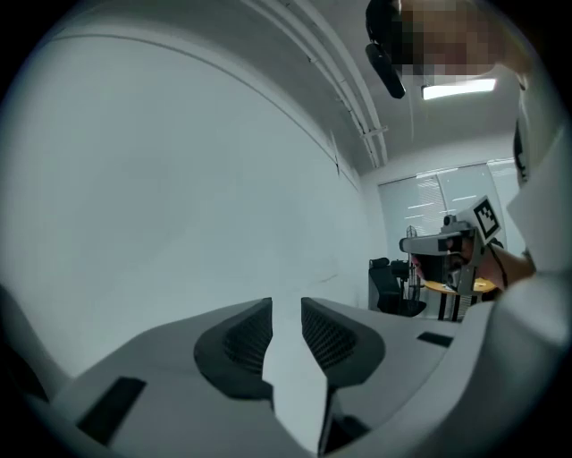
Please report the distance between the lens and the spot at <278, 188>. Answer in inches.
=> 22.8 in
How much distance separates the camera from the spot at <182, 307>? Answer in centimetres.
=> 26.4 cm
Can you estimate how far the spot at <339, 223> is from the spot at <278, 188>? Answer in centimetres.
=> 67.8 cm
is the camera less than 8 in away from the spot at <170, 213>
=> no
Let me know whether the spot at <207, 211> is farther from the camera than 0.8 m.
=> no
